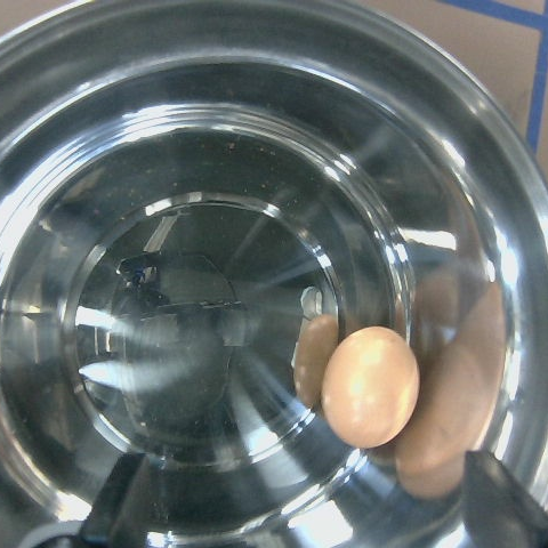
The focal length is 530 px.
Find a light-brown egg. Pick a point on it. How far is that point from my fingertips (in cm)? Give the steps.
Where the fingertips would meet: at (303, 465), depth ≈ 16.0 cm
Light-brown egg: at (371, 376), depth ≈ 23.5 cm
Ahead = object depth − fingertip depth = 23.5 − 16.0 = 7.5 cm
Right of the fingertips ≈ 3.6 cm
Down from the fingertips ≈ -1.3 cm
Straight-line distance = √(ahead² + right² + down²) = √(7.5² + 3.6² + (-1.3)²) = 8.4 cm
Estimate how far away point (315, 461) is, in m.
0.261
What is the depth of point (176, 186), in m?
0.236
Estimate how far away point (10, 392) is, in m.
0.209
